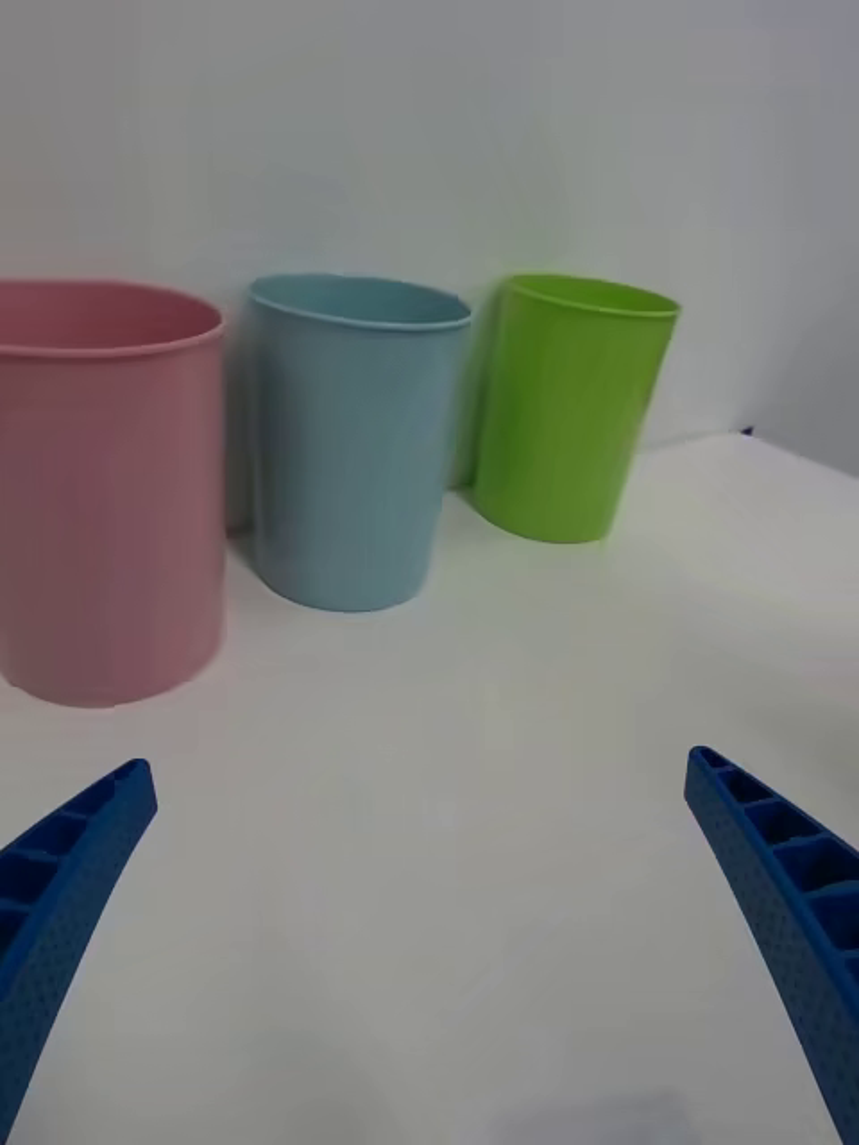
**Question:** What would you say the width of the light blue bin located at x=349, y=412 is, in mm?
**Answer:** The light blue bin located at x=349, y=412: about 148 mm.

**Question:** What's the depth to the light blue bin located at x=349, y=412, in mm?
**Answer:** 467 mm, roughly.

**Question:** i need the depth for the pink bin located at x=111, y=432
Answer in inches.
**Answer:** 13.8 in, roughly.

